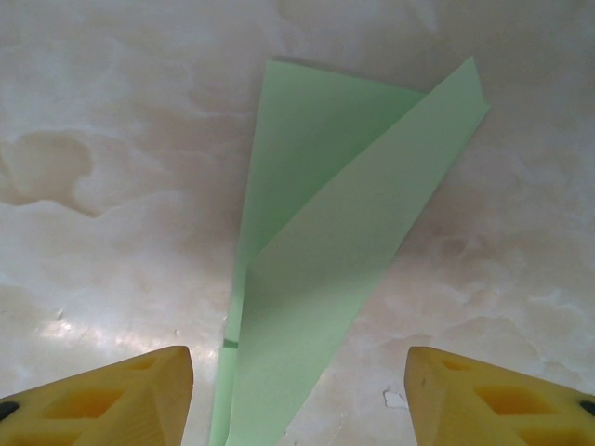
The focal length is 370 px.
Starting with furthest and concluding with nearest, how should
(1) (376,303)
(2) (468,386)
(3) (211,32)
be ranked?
(1) (376,303) → (3) (211,32) → (2) (468,386)

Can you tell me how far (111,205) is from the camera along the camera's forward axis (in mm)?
129

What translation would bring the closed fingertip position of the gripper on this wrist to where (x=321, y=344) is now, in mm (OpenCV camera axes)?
(8, 8, 42)

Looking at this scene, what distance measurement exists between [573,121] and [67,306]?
20.0 cm

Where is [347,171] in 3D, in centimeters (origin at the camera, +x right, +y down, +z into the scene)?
(1.7, -1.9, 12.7)

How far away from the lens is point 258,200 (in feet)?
0.43

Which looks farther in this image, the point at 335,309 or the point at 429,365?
the point at 335,309

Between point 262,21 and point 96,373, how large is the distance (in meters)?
0.11

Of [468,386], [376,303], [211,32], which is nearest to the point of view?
[468,386]

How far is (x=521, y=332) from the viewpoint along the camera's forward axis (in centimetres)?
14.8

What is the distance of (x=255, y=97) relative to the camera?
0.13 meters

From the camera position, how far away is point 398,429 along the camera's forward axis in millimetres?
152

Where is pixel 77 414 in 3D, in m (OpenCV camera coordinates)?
(-0.043, 0.037, 0.070)

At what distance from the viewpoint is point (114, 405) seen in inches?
2.52

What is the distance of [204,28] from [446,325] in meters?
0.14

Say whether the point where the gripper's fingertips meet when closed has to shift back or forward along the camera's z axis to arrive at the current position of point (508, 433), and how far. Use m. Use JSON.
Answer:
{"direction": "back", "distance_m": 0.038}

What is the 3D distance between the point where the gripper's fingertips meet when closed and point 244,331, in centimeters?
3.9

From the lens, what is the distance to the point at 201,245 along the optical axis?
13.3cm

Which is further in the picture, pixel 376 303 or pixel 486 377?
pixel 376 303

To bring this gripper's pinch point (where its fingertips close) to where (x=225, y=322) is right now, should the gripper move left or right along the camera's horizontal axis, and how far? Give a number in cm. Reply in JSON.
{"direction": "left", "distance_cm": 2.8}

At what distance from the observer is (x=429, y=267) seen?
0.14m

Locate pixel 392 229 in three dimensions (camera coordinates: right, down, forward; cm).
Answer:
(3.5, 0.1, 13.4)

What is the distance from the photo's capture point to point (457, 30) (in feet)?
0.41

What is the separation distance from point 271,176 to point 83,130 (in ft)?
0.22

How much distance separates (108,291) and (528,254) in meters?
0.16

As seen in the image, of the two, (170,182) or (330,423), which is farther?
(330,423)

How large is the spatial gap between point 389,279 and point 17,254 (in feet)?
0.45
